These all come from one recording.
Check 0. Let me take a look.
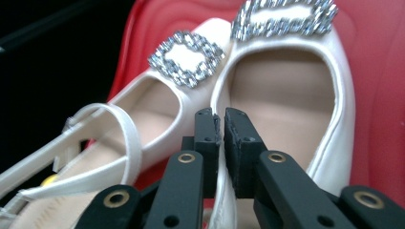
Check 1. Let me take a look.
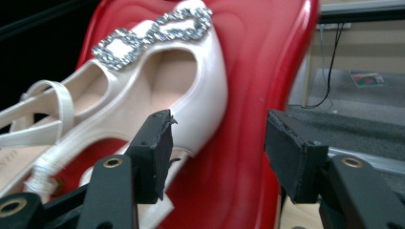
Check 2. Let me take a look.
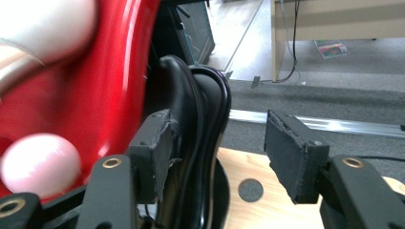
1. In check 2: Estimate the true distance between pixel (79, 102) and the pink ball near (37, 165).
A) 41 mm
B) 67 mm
B) 67 mm
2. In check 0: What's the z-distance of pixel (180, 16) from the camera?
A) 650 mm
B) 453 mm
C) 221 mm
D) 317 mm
C) 221 mm
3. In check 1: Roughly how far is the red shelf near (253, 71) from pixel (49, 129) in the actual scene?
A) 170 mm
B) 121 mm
A) 170 mm
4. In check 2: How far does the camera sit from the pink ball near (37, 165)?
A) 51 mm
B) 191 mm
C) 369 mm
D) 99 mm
D) 99 mm
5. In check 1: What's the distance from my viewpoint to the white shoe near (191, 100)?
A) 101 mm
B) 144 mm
B) 144 mm
